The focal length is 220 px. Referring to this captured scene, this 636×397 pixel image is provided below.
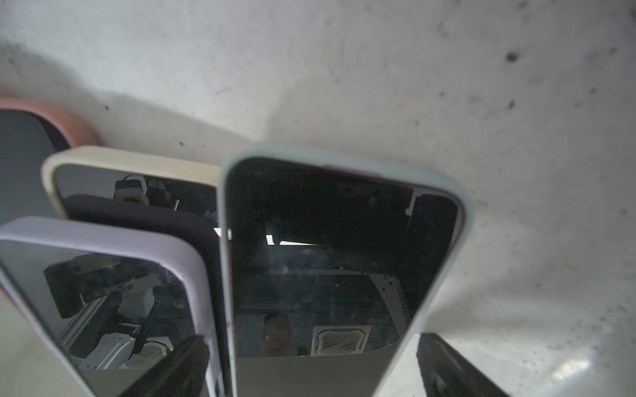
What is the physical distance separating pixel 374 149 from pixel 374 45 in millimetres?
25

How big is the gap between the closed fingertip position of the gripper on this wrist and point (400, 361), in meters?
0.05

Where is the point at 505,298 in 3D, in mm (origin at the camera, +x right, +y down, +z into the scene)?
(71, 32, 82)

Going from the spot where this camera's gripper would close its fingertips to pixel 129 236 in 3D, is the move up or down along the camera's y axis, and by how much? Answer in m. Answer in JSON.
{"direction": "up", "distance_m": 0.042}

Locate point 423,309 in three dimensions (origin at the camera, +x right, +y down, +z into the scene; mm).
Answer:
(44, 39, 89)

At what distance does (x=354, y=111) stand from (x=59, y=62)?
10.2cm

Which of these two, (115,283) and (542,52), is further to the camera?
(115,283)

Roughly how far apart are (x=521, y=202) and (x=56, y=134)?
0.493 feet

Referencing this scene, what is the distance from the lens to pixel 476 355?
0.10m

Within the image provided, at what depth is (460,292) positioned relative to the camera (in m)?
0.09

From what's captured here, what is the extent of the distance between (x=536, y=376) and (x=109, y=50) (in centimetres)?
19.9

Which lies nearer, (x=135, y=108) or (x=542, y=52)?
(x=542, y=52)

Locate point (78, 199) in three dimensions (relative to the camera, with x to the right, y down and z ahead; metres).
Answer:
(-0.081, -0.002, 0.076)

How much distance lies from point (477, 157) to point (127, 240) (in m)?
0.11

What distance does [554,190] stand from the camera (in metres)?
0.06

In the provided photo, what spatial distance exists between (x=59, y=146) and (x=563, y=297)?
0.18 meters

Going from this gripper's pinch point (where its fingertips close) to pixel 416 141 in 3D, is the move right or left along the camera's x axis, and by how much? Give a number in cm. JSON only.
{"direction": "right", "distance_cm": 2.9}

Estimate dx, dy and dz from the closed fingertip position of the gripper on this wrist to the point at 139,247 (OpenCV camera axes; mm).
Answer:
(-58, -38, -23)

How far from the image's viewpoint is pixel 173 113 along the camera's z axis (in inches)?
2.97

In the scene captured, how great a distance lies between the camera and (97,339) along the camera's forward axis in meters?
0.09

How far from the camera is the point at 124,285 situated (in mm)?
80

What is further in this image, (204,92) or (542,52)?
(204,92)

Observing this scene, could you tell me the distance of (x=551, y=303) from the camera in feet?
0.26

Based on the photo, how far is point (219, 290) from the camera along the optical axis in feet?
0.27

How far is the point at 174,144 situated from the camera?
8.1 centimetres
